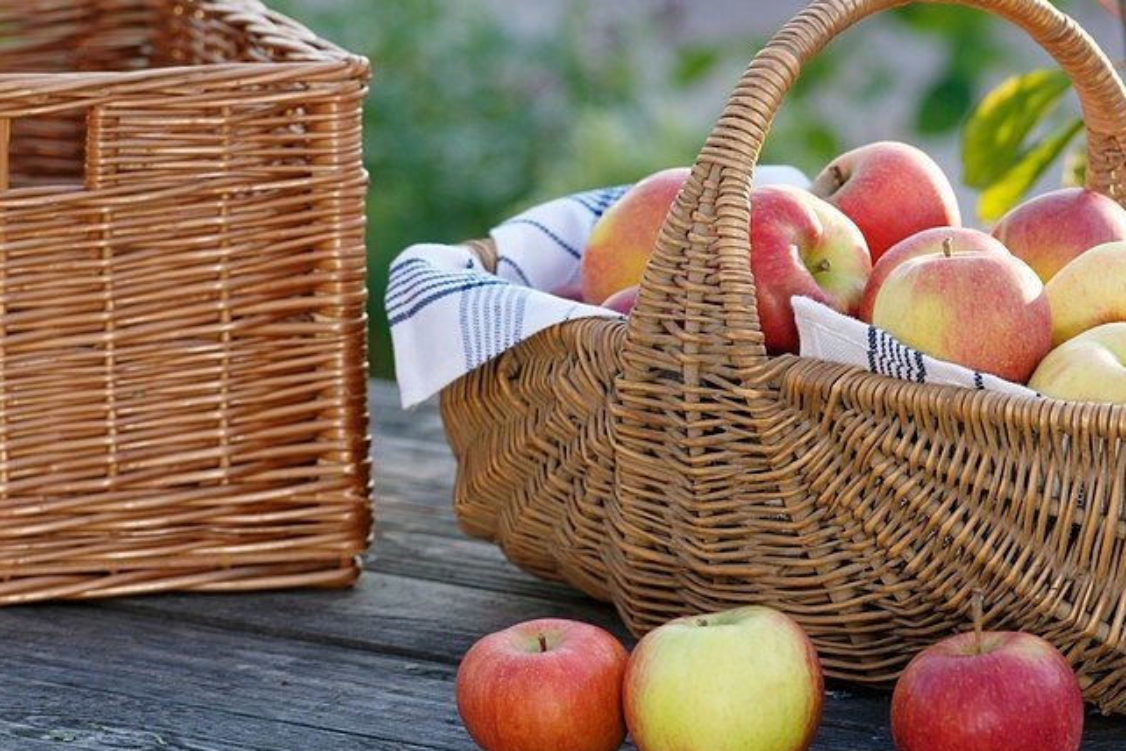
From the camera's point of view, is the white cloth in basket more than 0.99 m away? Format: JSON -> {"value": true}
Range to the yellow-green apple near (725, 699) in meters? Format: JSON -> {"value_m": 1.43}
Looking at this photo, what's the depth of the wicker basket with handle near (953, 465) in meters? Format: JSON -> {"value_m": 1.48}
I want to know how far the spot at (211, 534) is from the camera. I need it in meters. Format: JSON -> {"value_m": 1.68}
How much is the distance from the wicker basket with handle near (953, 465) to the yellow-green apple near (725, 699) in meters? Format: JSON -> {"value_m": 0.13}
